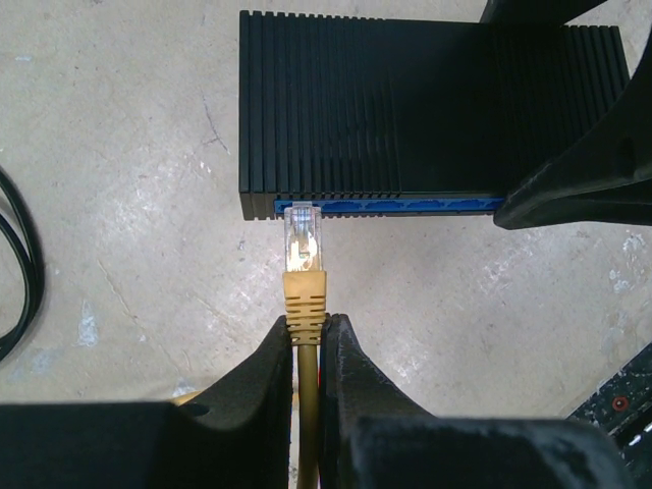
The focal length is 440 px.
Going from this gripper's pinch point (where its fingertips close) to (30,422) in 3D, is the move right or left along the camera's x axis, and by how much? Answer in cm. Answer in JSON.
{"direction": "left", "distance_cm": 1.9}

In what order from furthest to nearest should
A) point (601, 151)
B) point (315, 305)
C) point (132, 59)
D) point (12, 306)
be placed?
point (12, 306)
point (132, 59)
point (315, 305)
point (601, 151)

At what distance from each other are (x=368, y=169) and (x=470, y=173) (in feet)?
0.111

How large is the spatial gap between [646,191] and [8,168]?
308 mm

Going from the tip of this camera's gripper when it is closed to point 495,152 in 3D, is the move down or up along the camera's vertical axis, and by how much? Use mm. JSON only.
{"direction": "up", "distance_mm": 56}

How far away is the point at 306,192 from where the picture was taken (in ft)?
0.443

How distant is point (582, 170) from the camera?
3.94 inches

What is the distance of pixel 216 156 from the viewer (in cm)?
25.2

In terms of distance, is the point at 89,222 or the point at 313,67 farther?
the point at 89,222

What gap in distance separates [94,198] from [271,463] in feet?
0.745

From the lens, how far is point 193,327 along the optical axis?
0.265m

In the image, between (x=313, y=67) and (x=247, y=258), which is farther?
(x=247, y=258)

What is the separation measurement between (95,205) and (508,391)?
0.887 feet

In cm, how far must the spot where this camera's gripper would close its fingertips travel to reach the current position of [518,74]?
11.1

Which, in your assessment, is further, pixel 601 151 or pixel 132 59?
pixel 132 59

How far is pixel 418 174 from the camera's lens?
0.140 meters

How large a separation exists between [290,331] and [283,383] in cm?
2.9

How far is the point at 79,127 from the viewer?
0.836ft

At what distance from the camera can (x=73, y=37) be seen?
0.249 metres

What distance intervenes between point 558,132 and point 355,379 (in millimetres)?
114

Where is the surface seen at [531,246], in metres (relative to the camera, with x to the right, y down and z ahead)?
(0.119, 0.001, 0.248)

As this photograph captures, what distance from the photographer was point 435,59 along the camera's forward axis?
0.492ft

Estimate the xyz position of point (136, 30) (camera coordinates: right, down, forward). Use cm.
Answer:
(-10.6, -11.9, 24.6)

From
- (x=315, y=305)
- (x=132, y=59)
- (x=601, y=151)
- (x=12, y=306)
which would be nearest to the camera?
(x=601, y=151)

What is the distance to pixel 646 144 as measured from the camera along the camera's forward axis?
77mm

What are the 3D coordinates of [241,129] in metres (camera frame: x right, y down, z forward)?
(-0.026, -0.036, 0.137)

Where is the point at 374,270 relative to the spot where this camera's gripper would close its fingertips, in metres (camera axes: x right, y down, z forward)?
(0.032, -0.010, 0.107)
